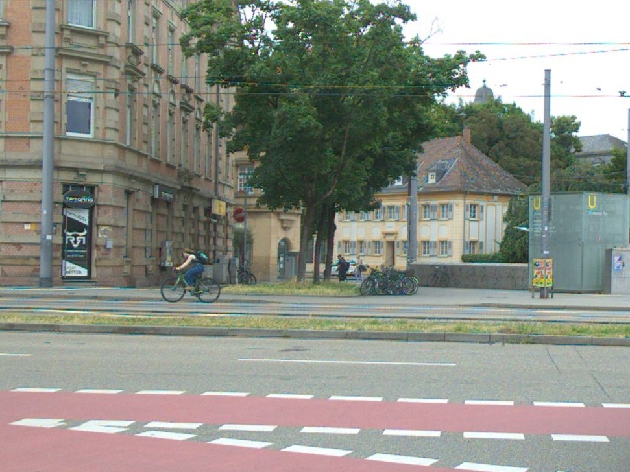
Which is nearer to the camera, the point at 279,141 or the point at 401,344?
the point at 401,344

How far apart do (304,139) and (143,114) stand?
7719mm

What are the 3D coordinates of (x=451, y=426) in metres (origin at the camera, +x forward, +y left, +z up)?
(9.08, -1.20, -1.59)

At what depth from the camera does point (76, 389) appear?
11546mm

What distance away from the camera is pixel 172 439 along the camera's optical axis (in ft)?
27.9

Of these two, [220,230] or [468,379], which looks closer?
[468,379]

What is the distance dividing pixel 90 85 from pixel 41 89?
1.82 meters

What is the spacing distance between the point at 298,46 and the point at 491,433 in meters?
29.4

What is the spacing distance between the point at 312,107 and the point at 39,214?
32.0 ft

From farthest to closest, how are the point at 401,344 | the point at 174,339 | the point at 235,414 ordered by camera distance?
1. the point at 174,339
2. the point at 401,344
3. the point at 235,414

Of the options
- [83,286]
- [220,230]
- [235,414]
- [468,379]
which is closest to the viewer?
[235,414]

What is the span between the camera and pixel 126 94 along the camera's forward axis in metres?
39.0

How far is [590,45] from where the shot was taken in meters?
20.9

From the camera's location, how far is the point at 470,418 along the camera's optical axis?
9.55 metres

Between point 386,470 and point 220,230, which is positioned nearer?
point 386,470

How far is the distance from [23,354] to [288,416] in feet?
22.1

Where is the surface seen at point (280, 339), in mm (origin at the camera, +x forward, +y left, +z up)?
(16919, 543, -1586)

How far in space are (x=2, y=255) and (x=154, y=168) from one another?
357 inches

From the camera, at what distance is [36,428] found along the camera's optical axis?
9.07 metres

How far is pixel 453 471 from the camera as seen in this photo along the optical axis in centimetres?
725

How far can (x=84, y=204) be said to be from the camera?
121ft

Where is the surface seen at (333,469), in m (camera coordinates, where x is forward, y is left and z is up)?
(7.44, -0.13, -1.58)

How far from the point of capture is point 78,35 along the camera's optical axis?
120ft
